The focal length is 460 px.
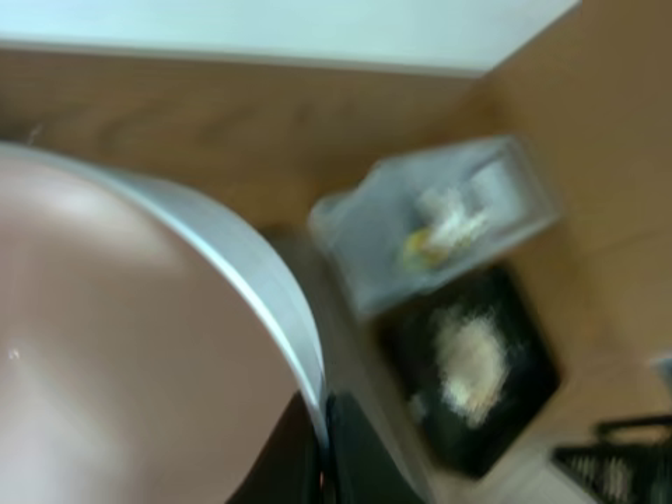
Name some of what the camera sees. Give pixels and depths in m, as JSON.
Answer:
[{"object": "bowl", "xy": [49, 308], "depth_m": 0.115}]

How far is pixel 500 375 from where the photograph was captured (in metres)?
0.607

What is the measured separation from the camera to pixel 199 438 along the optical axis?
0.121m

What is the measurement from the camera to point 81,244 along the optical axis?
107mm

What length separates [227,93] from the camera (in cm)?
50.5

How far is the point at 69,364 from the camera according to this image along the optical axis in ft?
0.393

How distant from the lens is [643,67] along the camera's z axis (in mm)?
757

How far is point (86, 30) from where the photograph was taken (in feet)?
1.334

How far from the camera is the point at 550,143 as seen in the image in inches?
34.85

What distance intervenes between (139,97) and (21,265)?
38.0 centimetres

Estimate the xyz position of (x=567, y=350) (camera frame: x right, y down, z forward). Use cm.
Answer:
(37.1, 15.8, 74.1)

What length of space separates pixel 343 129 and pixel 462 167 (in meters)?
0.177

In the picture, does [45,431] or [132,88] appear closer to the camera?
[45,431]

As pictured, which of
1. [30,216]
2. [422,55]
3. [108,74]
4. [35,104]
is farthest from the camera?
[422,55]

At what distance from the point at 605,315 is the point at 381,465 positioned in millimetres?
945

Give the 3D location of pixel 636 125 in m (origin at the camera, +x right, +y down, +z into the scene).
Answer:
(0.505, -0.214, 0.781)

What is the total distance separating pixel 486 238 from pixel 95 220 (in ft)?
1.852

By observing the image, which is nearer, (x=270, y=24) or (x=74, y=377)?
(x=74, y=377)
